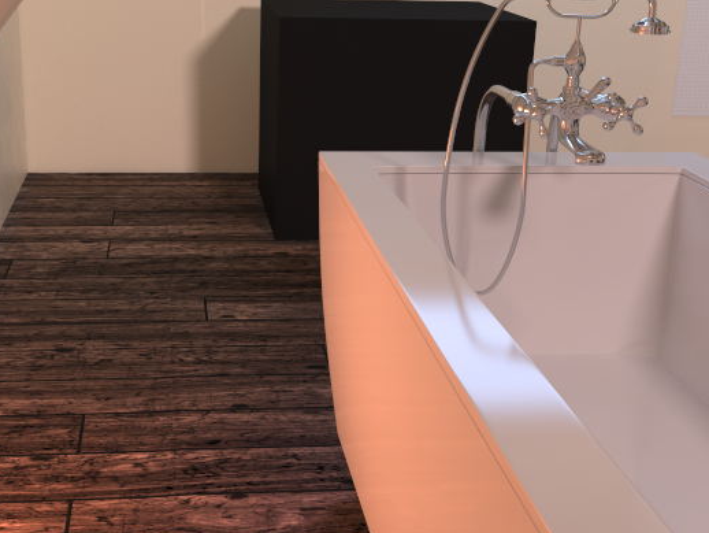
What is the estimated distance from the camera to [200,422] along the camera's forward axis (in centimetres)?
275

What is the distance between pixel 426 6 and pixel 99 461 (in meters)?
2.60

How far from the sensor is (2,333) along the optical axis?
3261 mm

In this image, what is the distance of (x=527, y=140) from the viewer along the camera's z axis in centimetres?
218

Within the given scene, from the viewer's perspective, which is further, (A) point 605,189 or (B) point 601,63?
(B) point 601,63

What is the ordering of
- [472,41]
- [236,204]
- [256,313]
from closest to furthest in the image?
1. [256,313]
2. [472,41]
3. [236,204]

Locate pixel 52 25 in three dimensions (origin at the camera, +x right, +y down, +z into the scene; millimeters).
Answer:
(-1235, -984, 4970)

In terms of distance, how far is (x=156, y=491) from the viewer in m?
2.43

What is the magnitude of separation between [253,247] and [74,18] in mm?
1487

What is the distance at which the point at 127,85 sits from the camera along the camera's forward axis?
5.09 meters

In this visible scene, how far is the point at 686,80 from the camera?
17.9 ft

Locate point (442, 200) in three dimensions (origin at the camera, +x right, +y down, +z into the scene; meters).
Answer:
(0.16, -0.12, 2.22)

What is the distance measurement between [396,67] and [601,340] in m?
1.90

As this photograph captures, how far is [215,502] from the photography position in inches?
94.3

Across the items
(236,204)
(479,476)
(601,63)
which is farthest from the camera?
(601,63)

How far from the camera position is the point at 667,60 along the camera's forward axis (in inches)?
213

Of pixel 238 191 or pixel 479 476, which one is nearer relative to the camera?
pixel 479 476

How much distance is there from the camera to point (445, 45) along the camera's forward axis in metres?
4.11

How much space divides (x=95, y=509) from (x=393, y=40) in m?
2.21

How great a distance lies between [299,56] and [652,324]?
6.42 ft

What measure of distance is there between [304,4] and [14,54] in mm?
1204

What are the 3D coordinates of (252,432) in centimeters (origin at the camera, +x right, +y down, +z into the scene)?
(-23, 37, 271)

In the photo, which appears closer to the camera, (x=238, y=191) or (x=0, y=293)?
(x=0, y=293)
